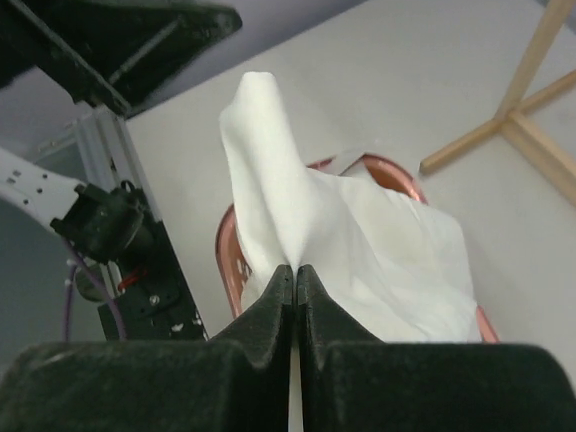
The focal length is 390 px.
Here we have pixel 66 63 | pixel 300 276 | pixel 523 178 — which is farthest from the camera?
pixel 523 178

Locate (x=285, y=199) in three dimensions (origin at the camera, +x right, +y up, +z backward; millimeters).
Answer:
(-1, 6, -153)

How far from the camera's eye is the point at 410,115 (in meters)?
0.597

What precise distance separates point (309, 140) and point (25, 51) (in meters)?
0.451

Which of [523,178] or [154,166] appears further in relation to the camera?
[154,166]

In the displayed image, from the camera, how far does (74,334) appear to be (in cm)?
53.8

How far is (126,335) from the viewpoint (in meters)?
0.515

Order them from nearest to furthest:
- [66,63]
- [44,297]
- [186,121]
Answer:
[66,63] < [44,297] < [186,121]

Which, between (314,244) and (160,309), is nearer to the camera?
(314,244)

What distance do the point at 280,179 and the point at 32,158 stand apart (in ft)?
2.279

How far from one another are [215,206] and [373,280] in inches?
16.47

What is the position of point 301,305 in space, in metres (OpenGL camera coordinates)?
(0.004, -0.023, -0.101)

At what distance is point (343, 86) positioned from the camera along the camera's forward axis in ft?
2.106

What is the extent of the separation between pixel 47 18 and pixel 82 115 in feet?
1.948

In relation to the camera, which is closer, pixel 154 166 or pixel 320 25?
pixel 154 166

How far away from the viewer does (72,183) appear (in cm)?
44.7

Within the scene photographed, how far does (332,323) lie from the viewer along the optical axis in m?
0.088

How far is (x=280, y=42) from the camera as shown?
757 mm

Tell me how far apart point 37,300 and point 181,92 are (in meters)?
0.419

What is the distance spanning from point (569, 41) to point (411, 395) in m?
0.772

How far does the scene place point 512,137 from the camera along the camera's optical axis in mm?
540

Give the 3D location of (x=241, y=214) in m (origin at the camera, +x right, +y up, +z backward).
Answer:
(-0.019, 0.001, -0.159)

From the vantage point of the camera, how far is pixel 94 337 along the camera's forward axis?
53.3 centimetres
